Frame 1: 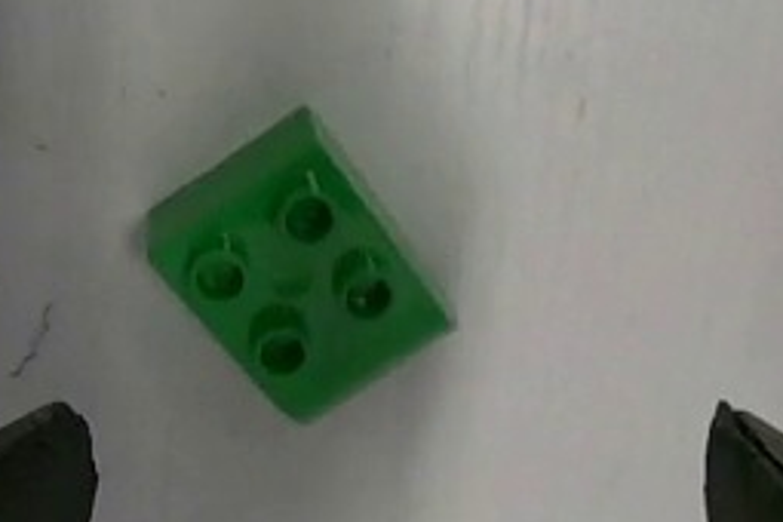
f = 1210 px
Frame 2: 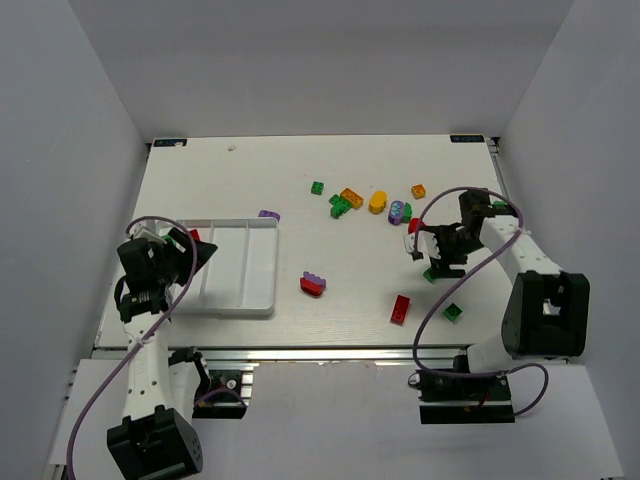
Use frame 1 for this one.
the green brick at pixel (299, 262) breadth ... 3.2cm.
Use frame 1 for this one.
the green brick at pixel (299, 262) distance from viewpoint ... 18.7cm.
